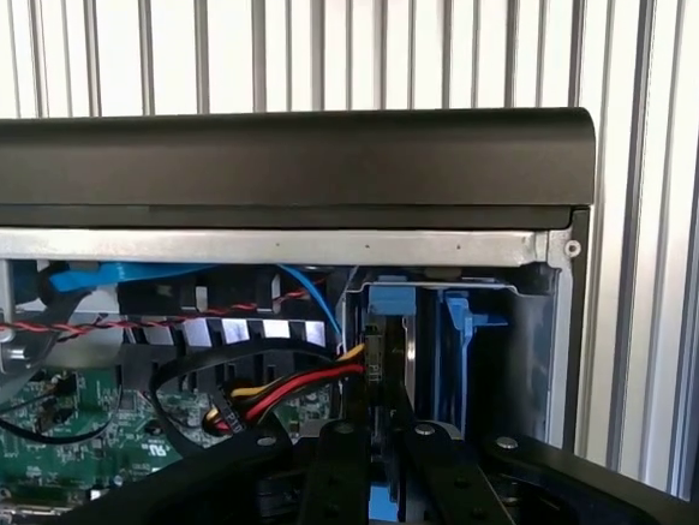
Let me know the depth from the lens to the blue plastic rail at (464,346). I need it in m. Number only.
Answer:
0.186
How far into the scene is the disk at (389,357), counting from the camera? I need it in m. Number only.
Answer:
0.174
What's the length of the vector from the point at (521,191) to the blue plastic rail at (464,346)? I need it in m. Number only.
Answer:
0.070
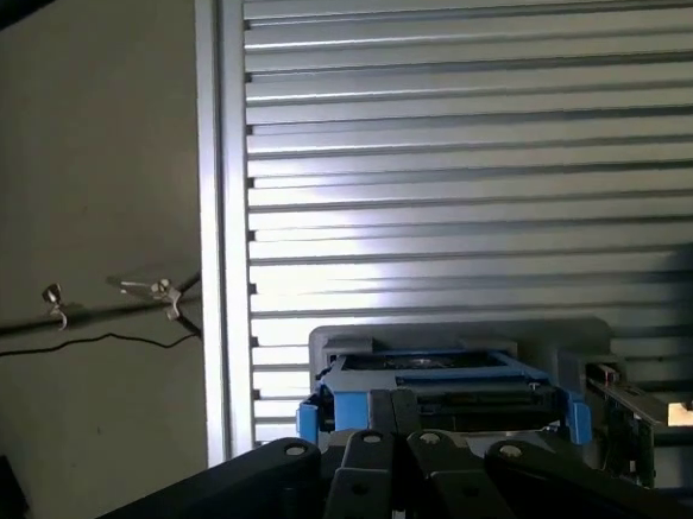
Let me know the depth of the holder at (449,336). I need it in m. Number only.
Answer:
0.338
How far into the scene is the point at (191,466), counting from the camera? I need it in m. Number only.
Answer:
1.236
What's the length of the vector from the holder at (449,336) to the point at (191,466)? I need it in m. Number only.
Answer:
1.138
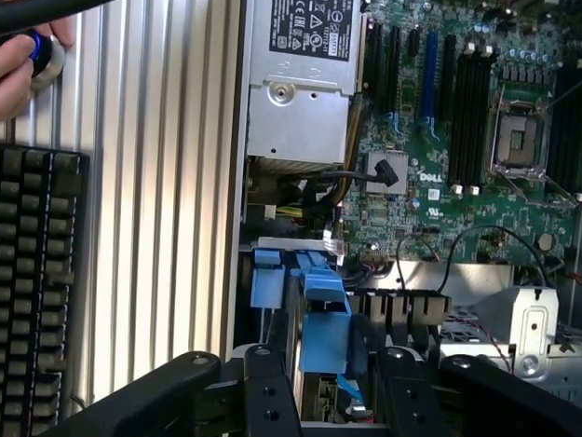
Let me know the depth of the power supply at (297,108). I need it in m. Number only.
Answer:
0.230
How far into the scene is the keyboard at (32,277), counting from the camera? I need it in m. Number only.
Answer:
0.341
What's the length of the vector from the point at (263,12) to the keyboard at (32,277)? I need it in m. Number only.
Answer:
0.312
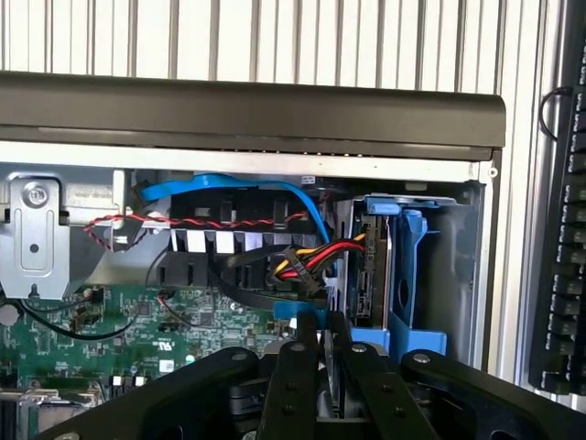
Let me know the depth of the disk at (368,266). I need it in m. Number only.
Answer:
0.201
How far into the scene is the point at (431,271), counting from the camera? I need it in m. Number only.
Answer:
0.246
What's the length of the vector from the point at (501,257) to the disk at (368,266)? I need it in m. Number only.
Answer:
0.243
